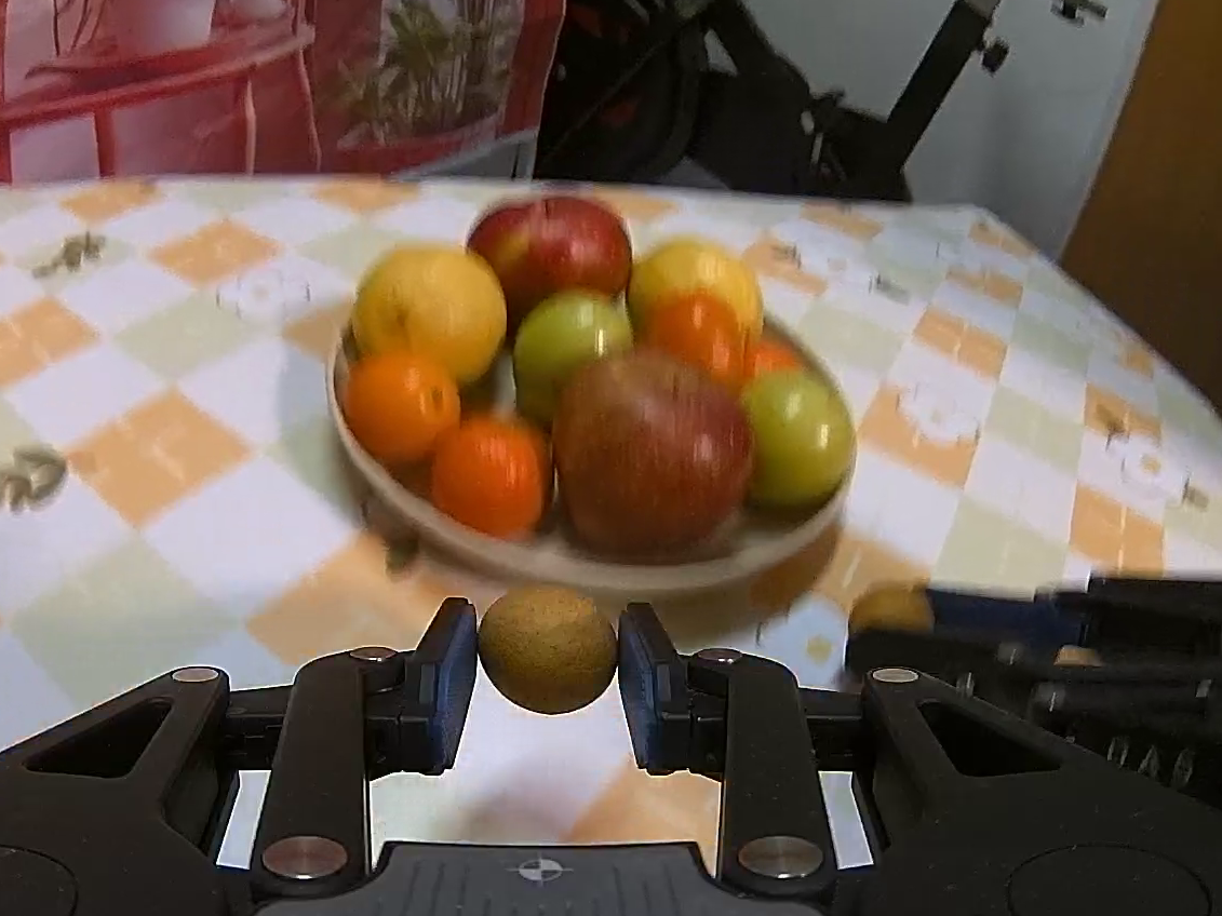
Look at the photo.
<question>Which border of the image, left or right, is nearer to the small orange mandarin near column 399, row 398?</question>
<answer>Left</answer>
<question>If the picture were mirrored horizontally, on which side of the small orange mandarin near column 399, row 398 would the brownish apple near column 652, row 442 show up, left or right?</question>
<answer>Left</answer>
